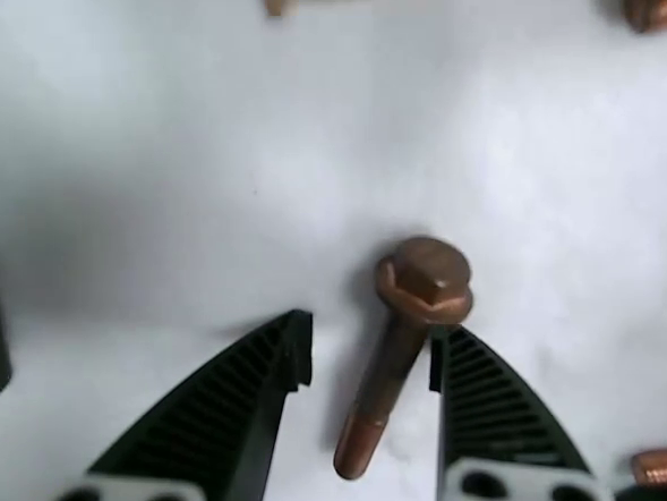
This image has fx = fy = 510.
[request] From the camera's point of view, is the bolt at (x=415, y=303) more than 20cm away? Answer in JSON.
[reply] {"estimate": false}
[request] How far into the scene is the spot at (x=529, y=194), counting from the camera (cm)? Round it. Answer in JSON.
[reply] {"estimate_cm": 11}
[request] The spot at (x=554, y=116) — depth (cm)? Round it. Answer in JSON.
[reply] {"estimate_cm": 10}
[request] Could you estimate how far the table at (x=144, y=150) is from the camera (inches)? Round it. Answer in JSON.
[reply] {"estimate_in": 4}
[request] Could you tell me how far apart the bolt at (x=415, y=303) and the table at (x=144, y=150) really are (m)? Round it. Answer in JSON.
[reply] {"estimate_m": 0.06}
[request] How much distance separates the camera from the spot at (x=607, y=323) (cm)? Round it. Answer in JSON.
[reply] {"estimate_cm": 12}
